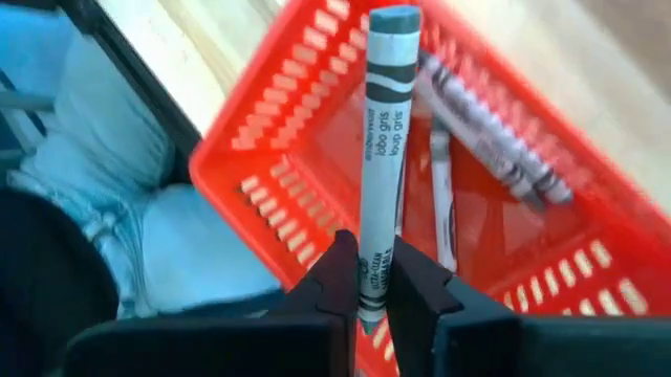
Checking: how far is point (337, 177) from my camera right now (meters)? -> 0.180 m
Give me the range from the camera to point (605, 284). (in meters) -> 0.116 m
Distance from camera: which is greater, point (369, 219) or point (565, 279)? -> Point (565, 279)
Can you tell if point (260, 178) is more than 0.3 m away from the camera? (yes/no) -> No
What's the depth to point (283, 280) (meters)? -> 0.140 m
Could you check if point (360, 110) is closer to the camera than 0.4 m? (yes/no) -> Yes
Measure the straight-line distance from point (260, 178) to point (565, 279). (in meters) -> 0.137 m
